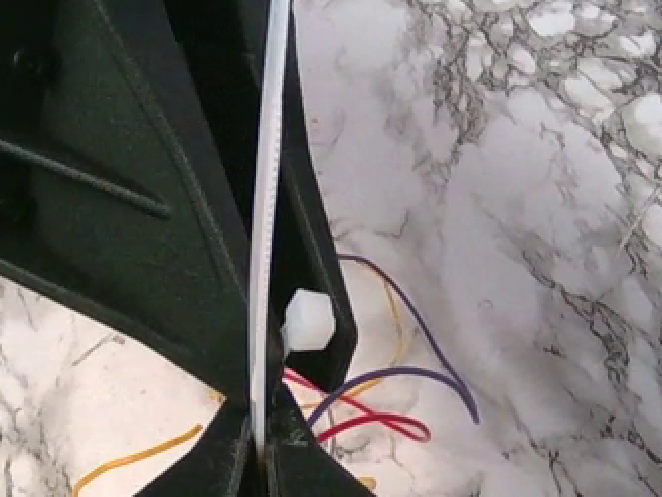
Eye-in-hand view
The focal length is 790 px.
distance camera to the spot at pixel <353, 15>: 45.3 centimeters.
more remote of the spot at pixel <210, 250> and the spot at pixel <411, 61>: The spot at pixel <411, 61>.
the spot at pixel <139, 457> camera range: 28.6 centimeters.
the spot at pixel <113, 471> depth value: 28.4 centimeters.
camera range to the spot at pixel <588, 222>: 31.7 centimeters.
